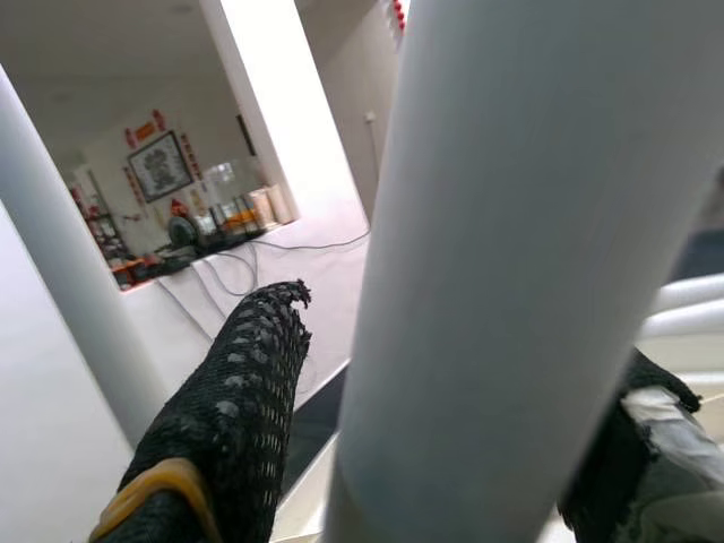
Tell me: the spot at pixel (626, 395) or the spot at pixel (610, 28), which is nearer the camera?
=> spot at pixel (610, 28)
What's the camera's distance to the spot at pixel (529, 123), in mm? Just the number.
=> 48
If I'm looking through this camera, how far away is the spot at pixel (700, 72), in mm? Just the number.
=> 46
Would you say the spot at pixel (673, 127) sits under 19 millimeters away from the camera? Answer yes or no.
=> No
